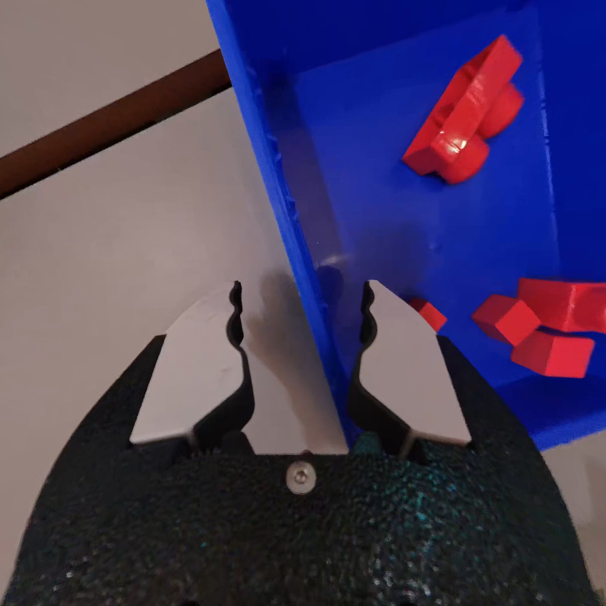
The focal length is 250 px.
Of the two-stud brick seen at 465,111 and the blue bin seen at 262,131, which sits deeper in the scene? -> the two-stud brick
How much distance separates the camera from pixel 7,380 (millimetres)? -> 184 mm
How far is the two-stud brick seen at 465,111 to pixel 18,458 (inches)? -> 15.3 in
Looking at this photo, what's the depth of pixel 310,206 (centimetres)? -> 17.5 cm
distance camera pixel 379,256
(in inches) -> 7.3 in
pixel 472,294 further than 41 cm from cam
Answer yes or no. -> no
